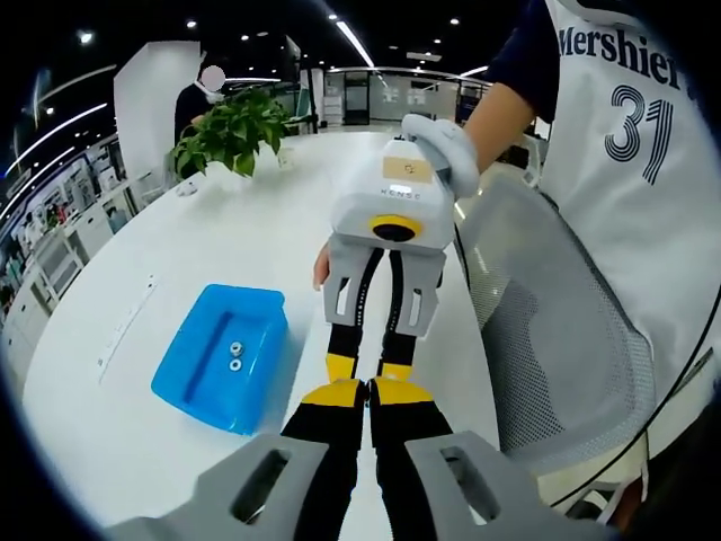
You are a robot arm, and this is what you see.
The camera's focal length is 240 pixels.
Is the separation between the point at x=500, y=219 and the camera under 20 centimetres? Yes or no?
no
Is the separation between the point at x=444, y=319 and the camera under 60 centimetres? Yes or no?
yes
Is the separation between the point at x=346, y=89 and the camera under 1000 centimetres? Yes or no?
yes
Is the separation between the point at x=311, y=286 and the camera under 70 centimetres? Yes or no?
yes
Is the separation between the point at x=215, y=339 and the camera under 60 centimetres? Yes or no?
yes
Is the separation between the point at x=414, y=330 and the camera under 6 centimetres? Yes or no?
no
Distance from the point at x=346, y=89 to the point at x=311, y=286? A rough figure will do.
683 centimetres
